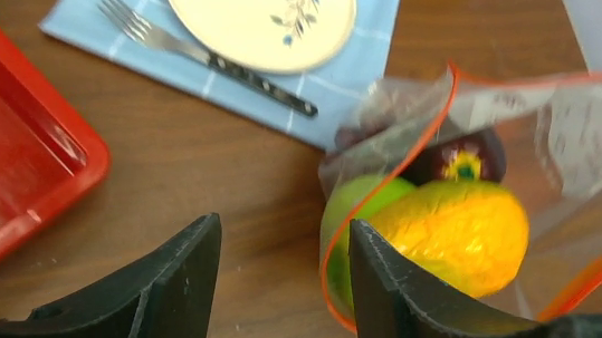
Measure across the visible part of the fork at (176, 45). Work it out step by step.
Actual size ≈ 17.2 cm
Endpoints: (98, 2), (271, 99)
Apparent size = √((271 − 98)² + (99 − 2)²) = 198 px
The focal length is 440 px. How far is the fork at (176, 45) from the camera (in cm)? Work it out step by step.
Depth = focal length × actual size / apparent size = 440 × 17.2 / 198 = 38.2 cm
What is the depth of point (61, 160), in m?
0.328
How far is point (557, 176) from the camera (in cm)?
24.4
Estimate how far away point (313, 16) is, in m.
0.457
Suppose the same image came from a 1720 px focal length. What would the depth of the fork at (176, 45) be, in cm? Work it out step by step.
Depth = focal length × actual size / apparent size = 1720 × 17.2 / 198 = 149.4 cm
